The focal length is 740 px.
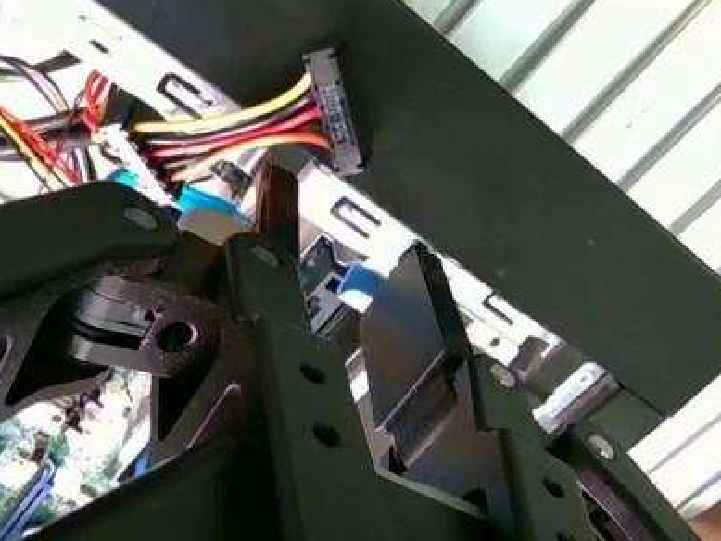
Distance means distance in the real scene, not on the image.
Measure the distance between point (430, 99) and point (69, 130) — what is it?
0.524 ft

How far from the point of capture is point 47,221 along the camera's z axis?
3.70 inches

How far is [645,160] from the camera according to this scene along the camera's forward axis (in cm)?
36.3

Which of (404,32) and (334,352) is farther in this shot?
(404,32)

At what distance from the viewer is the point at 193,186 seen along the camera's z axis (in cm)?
16.5

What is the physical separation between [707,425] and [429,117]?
0.36 m

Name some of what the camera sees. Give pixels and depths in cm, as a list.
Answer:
- power connector (330, 102): 13.9 cm

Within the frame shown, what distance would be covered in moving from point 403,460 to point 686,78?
0.29 meters

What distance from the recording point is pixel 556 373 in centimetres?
19.9

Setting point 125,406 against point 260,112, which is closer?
point 260,112

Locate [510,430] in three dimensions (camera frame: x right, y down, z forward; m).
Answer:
(0.021, 0.023, 0.104)

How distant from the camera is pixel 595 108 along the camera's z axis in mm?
348

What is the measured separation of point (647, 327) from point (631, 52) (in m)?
0.19

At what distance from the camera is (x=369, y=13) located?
0.15 meters

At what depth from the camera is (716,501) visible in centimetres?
47.7

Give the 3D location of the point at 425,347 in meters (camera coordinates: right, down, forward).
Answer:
(0.011, 0.014, 0.132)

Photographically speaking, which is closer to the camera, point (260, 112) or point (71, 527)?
point (71, 527)

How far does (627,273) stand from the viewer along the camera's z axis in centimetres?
18.1
